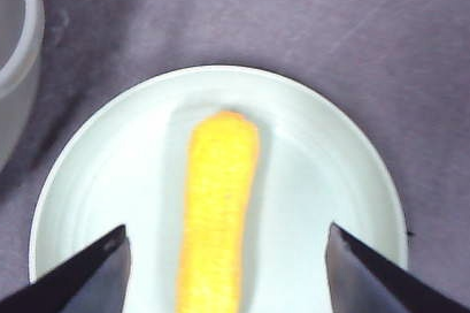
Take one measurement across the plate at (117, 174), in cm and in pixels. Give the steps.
Actual size ≈ 20.1 cm
Edges: (30, 241), (406, 241)
Size in the image = 406 − 30 = 376 px
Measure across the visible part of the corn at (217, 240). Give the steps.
Actual size ≈ 3.0 cm
Edges: (184, 236), (241, 243)
Size in the image = √((241 − 184)² + (243 − 236)²) = 57 px
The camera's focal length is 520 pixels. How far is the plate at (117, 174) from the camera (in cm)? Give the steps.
Depth = focal length × actual size ÷ size in the image = 520 × 20.1 ÷ 376 = 27.8 cm
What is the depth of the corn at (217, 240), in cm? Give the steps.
Depth = focal length × actual size ÷ size in the image = 520 × 3.0 ÷ 57 = 27.4 cm
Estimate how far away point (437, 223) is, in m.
0.309
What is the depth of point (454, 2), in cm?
33.9
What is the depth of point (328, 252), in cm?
13.0
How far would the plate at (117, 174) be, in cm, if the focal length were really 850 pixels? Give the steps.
Depth = focal length × actual size ÷ size in the image = 850 × 20.1 ÷ 376 = 45.4 cm
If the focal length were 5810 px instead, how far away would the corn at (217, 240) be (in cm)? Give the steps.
Depth = focal length × actual size ÷ size in the image = 5810 × 3.0 ÷ 57 = 305.8 cm
